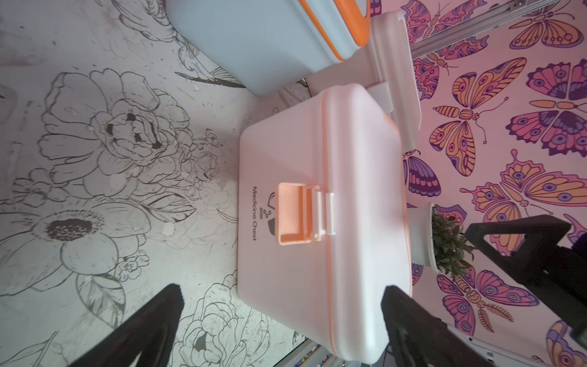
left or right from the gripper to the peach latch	Right.
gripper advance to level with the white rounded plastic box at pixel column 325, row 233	6.8 cm.
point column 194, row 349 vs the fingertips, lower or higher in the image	Lower.
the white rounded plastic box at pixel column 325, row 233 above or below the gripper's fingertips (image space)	Above.
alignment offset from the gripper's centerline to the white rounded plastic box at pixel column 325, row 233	3.3 cm to the right, 2.3 cm down.
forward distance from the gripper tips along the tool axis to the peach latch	7.8 cm.
